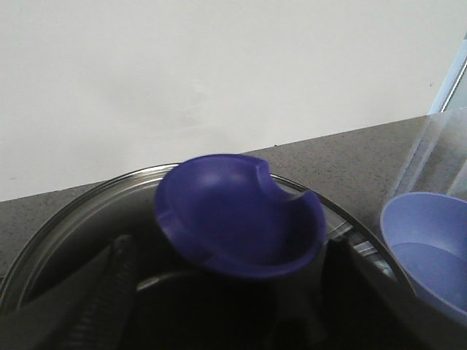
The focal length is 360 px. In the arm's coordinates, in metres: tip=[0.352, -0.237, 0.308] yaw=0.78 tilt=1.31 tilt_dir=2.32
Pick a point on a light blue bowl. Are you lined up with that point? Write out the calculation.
Light blue bowl: at (424, 224)
Spot straight below the gripper: (232, 262)
Error right in the picture ~ 0.222 m
Error up in the picture ~ 0.191 m
Picture right, in the arm's axes = (cos(yaw), sin(yaw)) = (cos(0.78), sin(0.78)) = (0.711, 0.703)
Picture up, in the arm's axes = (-sin(yaw), cos(yaw)) = (-0.703, 0.711)
Move = error right * picture right + error up * picture up = 0.222 * (0.711, 0.703) + 0.191 * (-0.703, 0.711) = (0.024, 0.292) m
New position = tip + move = (0.352, -0.237) + (0.024, 0.292) = (0.376, 0.055) m
Length of the move = sqrt(0.024**2 + 0.292**2) = 0.293 m
Lined up (within 0.02 m)? 0.293 >= 0.02, so no
